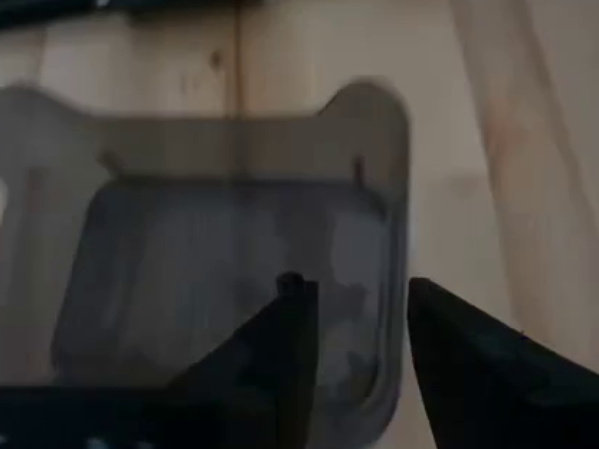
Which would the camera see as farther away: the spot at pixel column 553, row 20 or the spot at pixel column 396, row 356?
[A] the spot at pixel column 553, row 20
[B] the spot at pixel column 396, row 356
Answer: A
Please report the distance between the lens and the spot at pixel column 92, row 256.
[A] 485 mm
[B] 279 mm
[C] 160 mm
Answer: B
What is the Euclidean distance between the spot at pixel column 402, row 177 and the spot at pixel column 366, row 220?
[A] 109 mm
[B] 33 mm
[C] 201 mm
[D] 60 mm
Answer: B
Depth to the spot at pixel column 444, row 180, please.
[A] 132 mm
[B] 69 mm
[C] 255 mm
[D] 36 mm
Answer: C
